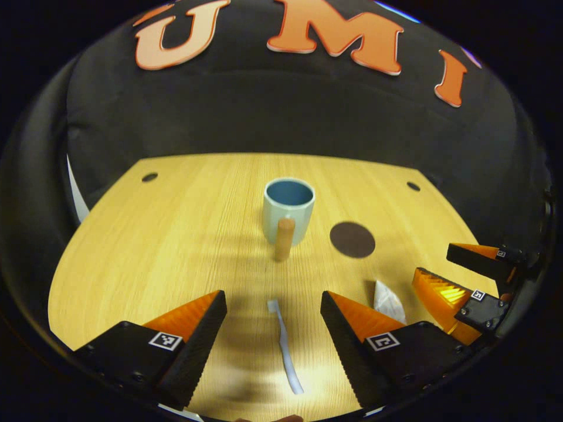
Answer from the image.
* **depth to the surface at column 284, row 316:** 200 millimetres.
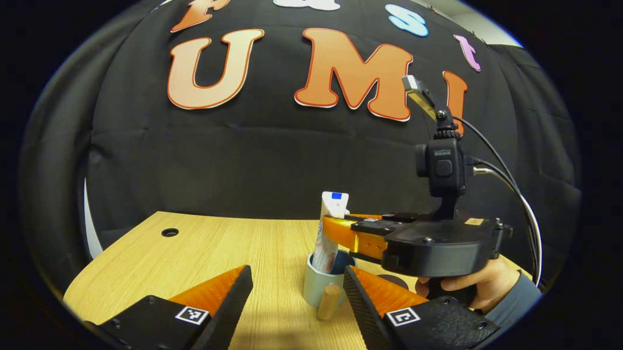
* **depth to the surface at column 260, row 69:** 440 millimetres.
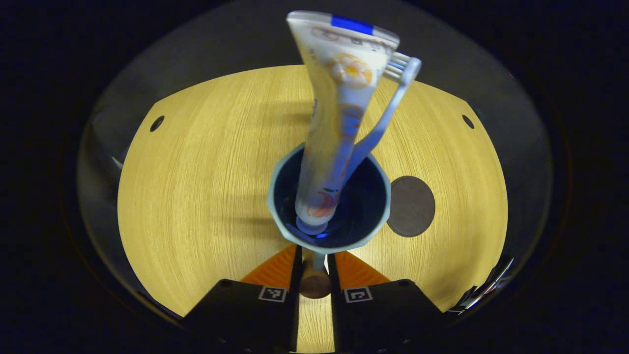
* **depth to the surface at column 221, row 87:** 276 millimetres.
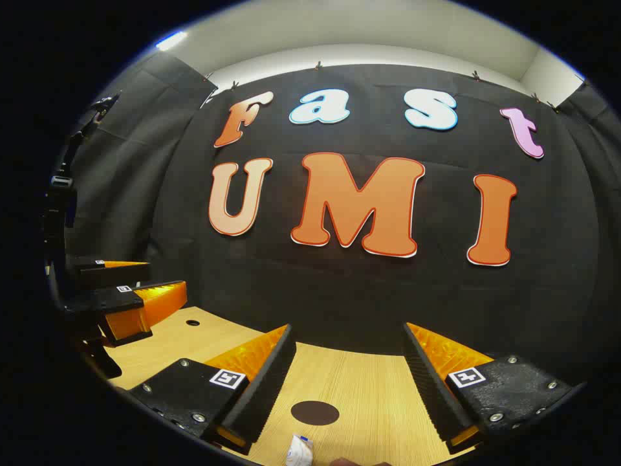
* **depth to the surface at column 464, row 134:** 425 millimetres.
